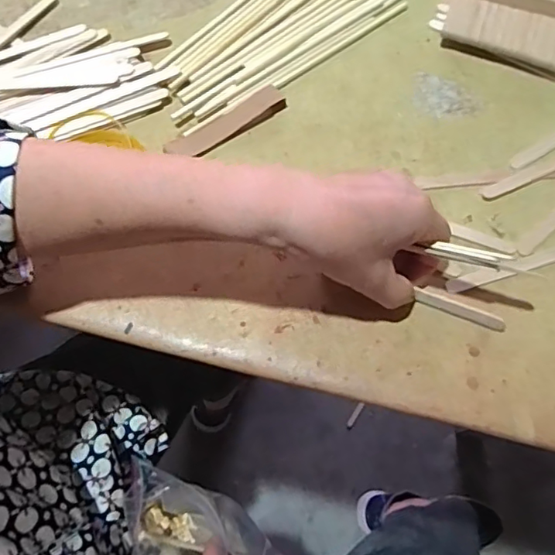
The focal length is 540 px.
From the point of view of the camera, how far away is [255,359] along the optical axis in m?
0.347

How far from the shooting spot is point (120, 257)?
1.231 ft

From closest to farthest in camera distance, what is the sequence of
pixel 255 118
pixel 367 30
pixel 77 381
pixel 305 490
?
pixel 255 118
pixel 367 30
pixel 77 381
pixel 305 490

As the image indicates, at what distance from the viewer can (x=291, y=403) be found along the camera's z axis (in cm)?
107.4

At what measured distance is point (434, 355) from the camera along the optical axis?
34.8 cm

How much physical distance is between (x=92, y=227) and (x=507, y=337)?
0.266m

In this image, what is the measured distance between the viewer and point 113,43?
44.0 cm

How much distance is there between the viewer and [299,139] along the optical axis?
0.412 metres

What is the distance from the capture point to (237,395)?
3.373 feet

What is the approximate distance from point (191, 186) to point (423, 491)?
89.7 cm

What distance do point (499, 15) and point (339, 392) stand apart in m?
0.338

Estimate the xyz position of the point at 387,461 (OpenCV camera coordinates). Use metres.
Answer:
(0.207, 0.346, 1.033)

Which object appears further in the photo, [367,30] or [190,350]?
[367,30]

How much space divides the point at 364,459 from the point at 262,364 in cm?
77.2

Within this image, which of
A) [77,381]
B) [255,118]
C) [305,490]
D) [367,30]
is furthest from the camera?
[305,490]

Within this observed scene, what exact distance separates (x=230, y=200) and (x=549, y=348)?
23.1 cm

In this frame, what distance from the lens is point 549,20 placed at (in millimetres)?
433

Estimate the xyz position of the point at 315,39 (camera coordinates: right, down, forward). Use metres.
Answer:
(0.032, -0.203, 0.448)

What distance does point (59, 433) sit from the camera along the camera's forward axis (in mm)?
508

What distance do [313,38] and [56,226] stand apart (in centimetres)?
28.0

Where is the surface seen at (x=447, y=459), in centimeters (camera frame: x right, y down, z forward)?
(31.7, 33.9, 102.2)

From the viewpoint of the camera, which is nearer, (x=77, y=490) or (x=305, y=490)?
(x=77, y=490)

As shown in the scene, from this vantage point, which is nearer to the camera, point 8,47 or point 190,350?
point 190,350
